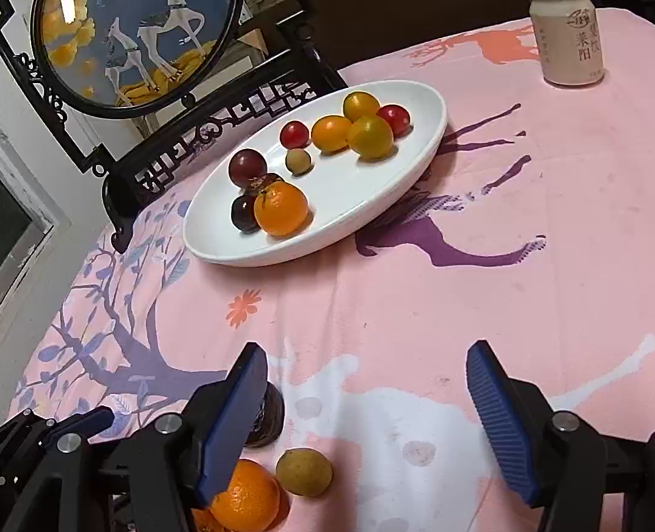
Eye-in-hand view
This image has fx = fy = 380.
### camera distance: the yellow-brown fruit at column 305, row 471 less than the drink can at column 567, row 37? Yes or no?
yes

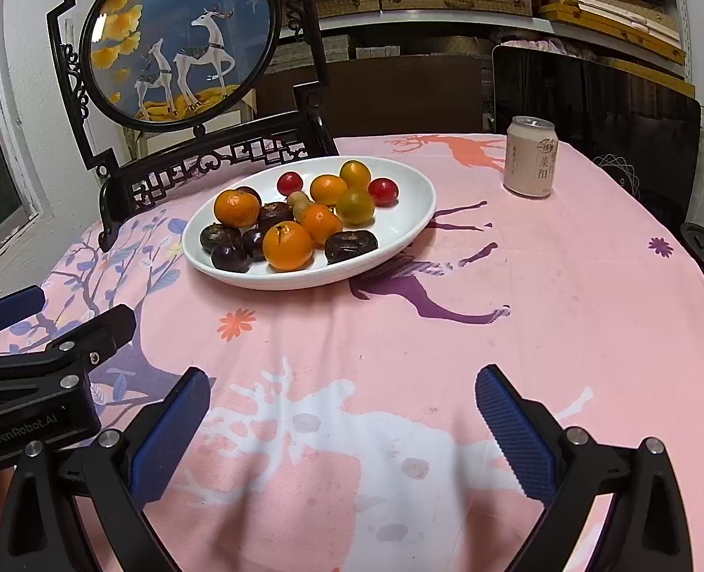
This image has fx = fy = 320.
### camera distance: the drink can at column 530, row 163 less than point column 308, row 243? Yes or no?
no

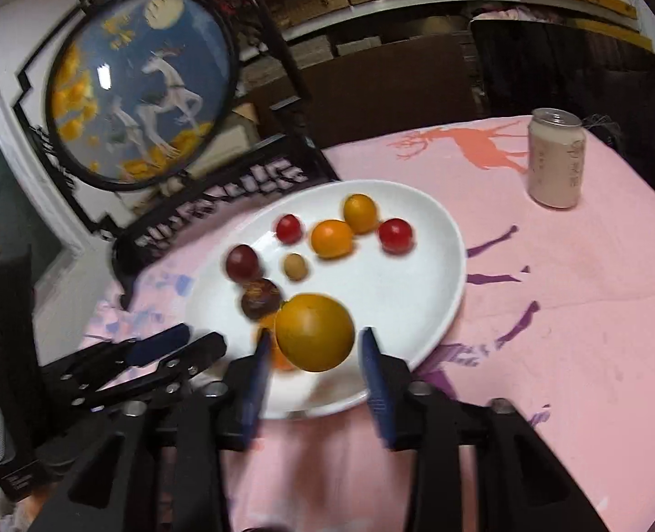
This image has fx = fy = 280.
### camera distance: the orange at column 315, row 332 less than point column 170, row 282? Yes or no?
yes

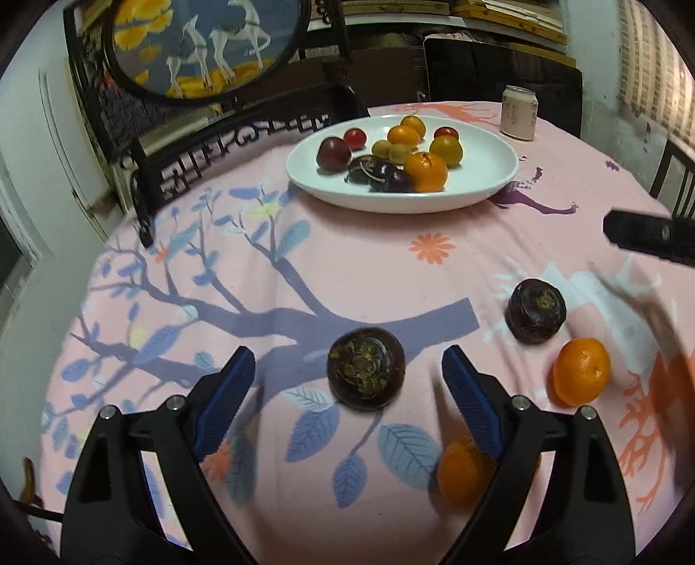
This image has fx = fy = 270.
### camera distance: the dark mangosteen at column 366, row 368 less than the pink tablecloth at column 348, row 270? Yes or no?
yes

